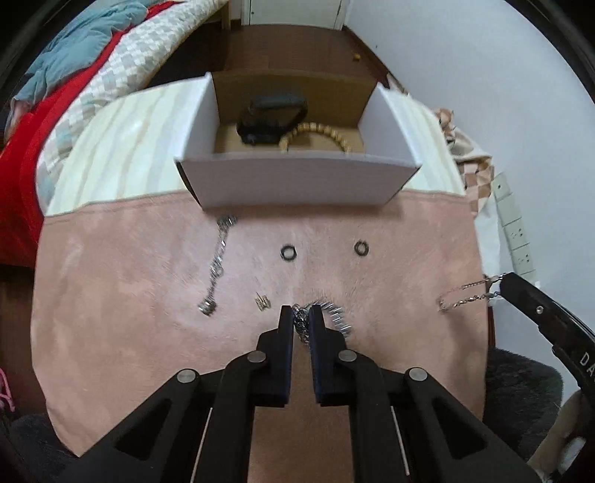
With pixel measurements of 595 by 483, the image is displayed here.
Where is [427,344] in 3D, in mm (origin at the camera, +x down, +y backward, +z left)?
(87, -178, -121)

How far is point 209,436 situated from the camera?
38 millimetres

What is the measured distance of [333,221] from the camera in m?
0.201

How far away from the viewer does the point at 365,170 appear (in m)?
0.153

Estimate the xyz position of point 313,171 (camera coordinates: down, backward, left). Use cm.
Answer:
(-5.6, -15.3, -1.0)

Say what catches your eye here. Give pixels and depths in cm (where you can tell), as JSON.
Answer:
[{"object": "wooden bead bracelet", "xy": [319, 136]}, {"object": "silver link bracelet", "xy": [217, 264]}, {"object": "pink cloth", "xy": [148, 297], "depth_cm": 15.8}, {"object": "white box", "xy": [297, 182], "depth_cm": 16.5}, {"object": "fine chain", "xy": [465, 294]}, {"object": "black watch", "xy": [271, 119], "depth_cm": 19.1}]

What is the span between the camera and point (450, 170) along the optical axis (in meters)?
0.249

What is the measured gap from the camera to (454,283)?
0.201 metres

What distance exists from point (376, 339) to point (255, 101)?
23.9 centimetres

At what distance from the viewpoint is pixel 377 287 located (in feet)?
0.617

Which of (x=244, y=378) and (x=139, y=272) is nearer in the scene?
(x=244, y=378)

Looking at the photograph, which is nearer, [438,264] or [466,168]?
[438,264]

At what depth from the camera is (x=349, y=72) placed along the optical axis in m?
1.020

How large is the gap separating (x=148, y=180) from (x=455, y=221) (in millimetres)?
346

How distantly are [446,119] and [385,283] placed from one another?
2.194 feet

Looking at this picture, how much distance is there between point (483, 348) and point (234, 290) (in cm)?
28.0

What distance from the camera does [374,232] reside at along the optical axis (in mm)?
203

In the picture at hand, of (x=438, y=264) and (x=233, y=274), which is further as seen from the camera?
(x=438, y=264)
